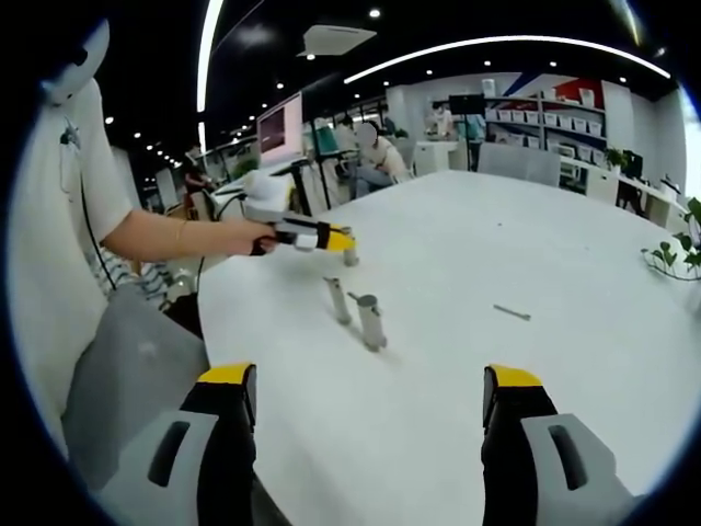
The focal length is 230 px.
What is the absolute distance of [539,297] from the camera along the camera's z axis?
0.822 feet

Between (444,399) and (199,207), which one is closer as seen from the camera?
(444,399)

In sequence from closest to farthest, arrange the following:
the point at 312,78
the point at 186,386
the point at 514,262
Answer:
the point at 186,386, the point at 514,262, the point at 312,78

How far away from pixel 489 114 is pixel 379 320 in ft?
18.59

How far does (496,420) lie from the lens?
2.74 inches

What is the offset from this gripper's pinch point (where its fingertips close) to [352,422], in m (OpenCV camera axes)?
(-0.014, 0.076, 0.047)

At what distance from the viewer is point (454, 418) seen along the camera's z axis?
0.518ft

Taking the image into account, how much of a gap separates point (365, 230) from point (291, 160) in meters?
0.39

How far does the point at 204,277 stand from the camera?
0.47m

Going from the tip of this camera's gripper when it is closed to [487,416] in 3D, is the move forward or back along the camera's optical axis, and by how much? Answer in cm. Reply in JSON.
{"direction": "back", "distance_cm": 4.7}

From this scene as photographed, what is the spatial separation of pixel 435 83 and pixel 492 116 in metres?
1.64

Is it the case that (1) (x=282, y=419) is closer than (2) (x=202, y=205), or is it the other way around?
(1) (x=282, y=419)

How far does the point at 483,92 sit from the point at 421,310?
572.0 cm

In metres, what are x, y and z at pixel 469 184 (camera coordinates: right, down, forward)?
(0.404, -0.314, 0.781)

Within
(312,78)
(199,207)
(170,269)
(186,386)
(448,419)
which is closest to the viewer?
(448,419)

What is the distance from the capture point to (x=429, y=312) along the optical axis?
0.905 ft

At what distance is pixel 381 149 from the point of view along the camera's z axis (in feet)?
6.82

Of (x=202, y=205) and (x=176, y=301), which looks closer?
(x=176, y=301)

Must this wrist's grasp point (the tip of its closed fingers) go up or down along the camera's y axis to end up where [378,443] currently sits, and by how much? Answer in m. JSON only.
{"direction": "down", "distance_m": 0.084}

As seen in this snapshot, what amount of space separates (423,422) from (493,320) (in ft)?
0.49

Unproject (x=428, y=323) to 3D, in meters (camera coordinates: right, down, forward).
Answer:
(0.077, 0.067, 0.261)

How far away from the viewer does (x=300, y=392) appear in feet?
0.67

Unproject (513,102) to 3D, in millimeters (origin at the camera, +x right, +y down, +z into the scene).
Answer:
(3187, -3497, 3208)

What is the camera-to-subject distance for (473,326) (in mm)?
242

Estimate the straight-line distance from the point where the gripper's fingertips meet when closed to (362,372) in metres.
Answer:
0.10

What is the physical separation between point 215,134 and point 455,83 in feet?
18.87

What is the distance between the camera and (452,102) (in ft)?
9.62
